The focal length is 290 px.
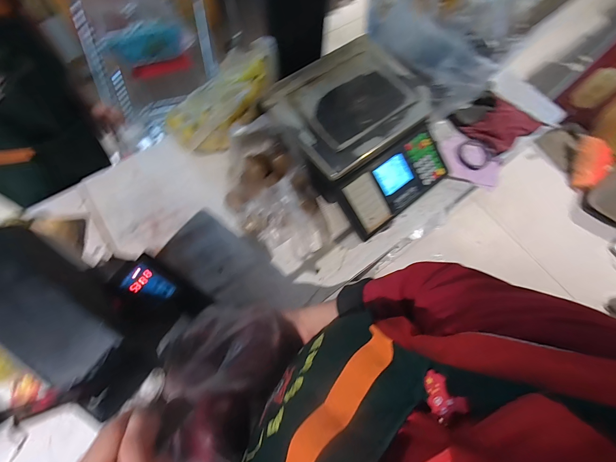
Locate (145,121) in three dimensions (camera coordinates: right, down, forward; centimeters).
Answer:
(-71.4, -48.1, 125.6)

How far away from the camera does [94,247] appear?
26.95 inches

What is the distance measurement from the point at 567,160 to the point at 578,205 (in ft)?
1.01

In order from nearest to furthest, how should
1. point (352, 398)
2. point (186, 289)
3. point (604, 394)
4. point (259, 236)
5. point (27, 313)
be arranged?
point (604, 394)
point (352, 398)
point (27, 313)
point (186, 289)
point (259, 236)

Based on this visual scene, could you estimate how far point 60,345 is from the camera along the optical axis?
0.30 m

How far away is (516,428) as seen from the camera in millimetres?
160

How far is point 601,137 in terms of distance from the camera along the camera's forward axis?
64.80 inches

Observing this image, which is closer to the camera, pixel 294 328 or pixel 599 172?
pixel 294 328

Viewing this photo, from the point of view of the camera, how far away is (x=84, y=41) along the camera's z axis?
3.040 feet

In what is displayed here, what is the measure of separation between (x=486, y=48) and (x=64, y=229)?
3.585 ft

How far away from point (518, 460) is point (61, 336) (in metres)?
0.40

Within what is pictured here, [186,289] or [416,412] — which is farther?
[186,289]

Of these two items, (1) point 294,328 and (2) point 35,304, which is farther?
(1) point 294,328

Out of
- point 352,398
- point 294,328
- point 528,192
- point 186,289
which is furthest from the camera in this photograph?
point 528,192

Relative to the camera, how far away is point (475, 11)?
74.6cm

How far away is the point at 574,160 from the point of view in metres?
1.72

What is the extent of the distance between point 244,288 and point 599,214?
1995 mm

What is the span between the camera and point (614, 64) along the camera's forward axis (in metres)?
1.48

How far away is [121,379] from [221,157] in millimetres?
562

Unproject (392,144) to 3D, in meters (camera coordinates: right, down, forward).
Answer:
(0.206, -0.210, 0.699)

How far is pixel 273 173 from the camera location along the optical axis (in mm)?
722

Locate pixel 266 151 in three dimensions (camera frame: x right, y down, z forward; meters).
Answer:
(-0.106, -0.202, 0.726)

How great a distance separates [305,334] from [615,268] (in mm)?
1890
